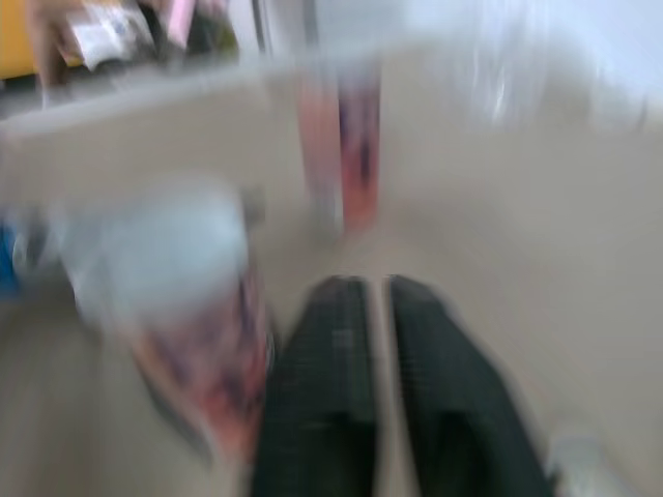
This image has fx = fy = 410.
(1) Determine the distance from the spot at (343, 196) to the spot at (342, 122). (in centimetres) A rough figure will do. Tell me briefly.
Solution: The distance of the spot at (343, 196) from the spot at (342, 122) is about 6 cm.
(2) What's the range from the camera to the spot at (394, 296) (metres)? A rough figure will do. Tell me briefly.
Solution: The depth of the spot at (394, 296) is 0.08 m.
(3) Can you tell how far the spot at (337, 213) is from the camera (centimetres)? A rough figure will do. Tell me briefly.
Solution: The spot at (337, 213) lies at roughly 36 cm from the camera.
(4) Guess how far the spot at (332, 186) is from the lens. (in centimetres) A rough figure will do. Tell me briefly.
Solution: The z-distance from the camera to the spot at (332, 186) is 34 cm.
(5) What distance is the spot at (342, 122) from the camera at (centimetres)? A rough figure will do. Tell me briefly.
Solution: The z-distance from the camera to the spot at (342, 122) is 30 cm.
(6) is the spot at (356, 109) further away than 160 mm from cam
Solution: Yes.
